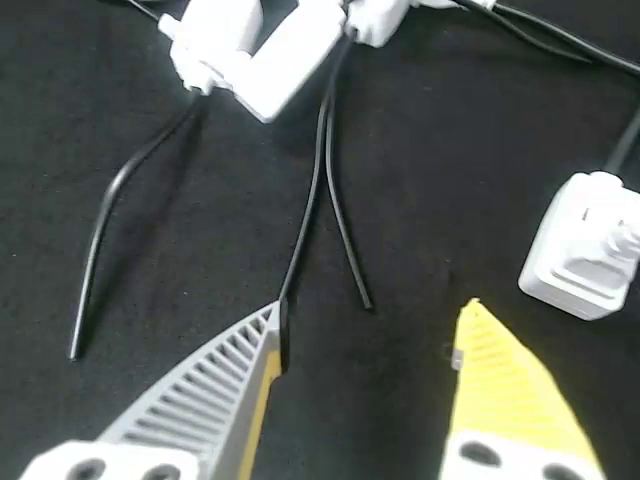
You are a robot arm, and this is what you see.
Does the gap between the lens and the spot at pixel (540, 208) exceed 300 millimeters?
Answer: no
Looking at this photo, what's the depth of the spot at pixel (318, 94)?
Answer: 214 millimeters
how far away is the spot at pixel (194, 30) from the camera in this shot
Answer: 203 millimeters
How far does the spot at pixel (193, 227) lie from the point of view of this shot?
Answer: 194 millimeters
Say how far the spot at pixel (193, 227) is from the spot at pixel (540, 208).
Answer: 145 millimeters
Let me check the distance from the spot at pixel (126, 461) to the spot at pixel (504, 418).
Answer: 66 millimeters
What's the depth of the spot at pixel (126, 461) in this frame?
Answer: 70 millimeters
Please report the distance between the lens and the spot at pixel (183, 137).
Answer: 209 millimeters
